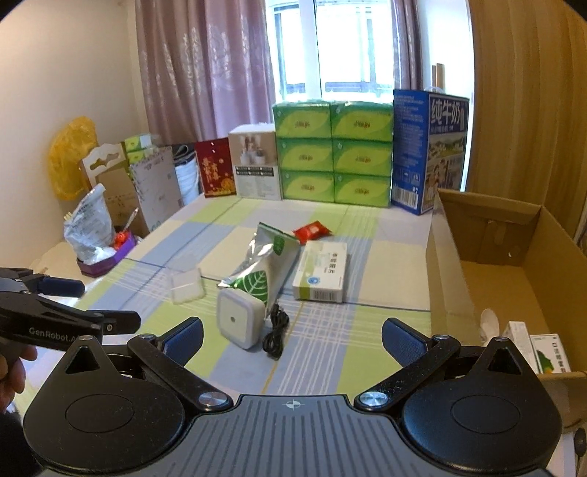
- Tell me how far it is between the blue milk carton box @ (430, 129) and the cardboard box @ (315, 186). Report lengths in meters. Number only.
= 0.304
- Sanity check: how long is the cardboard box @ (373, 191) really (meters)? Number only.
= 0.130
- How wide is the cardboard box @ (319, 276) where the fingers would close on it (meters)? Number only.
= 0.071
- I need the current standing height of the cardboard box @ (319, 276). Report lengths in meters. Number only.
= 0.025
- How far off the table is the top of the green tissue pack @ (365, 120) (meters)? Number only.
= 0.238
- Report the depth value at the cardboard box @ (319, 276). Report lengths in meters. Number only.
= 0.402
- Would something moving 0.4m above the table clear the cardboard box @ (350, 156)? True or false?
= true
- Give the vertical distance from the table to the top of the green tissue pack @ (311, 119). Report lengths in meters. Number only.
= 0.239
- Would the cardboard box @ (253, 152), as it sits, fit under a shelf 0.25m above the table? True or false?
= true
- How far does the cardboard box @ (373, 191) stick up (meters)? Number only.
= 0.067
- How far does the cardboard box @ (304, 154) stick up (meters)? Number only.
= 0.147
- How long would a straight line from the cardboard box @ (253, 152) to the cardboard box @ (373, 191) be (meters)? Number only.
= 0.306
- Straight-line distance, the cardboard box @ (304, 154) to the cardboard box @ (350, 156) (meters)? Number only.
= 0.108
